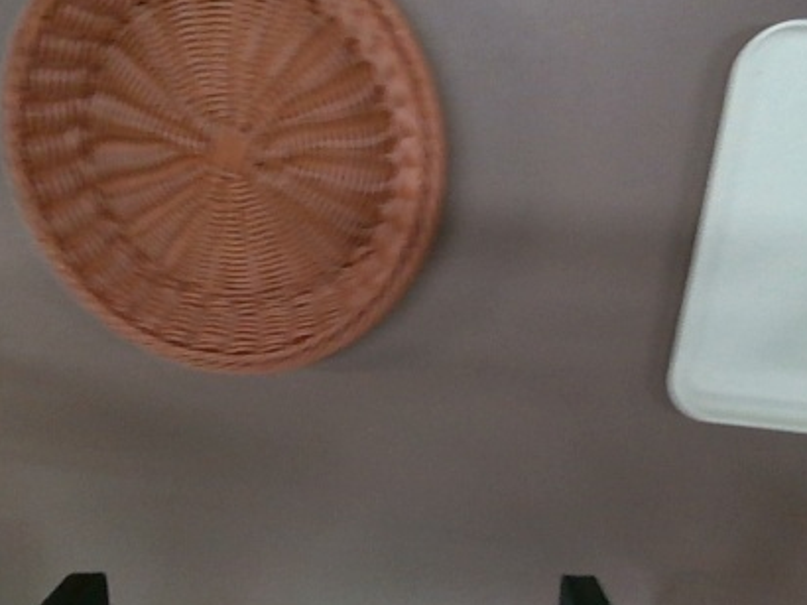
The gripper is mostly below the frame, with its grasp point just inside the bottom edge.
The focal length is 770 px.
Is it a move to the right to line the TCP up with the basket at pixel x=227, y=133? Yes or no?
no
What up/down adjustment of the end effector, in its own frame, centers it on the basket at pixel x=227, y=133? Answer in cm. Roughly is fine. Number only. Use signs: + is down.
-13
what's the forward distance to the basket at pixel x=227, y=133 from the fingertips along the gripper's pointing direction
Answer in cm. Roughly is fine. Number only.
39
